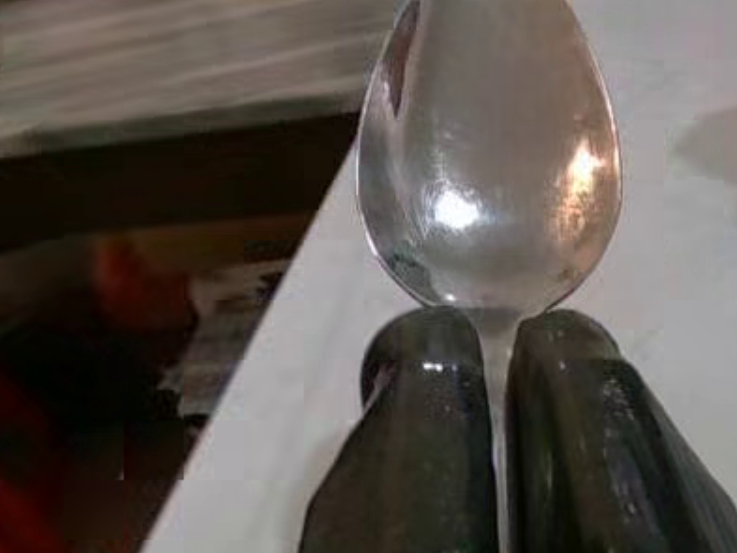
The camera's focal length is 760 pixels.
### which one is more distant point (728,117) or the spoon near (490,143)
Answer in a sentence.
In this photo, of point (728,117) and the spoon near (490,143), the more distant one is point (728,117).

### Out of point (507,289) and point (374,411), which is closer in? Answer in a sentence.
Of point (507,289) and point (374,411), the one in front from the camera's view is point (374,411).

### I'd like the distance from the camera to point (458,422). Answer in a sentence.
Point (458,422) lies at roughly 7.2 centimeters from the camera.

